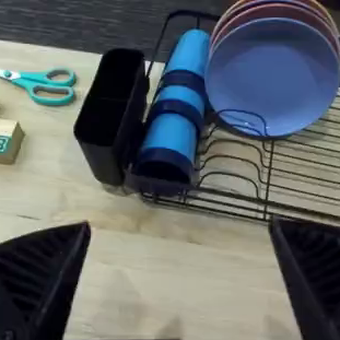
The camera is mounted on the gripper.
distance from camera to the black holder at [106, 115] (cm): 51.9
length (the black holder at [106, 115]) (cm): 17.3
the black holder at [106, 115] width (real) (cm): 8.1
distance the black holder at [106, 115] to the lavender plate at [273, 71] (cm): 23.1
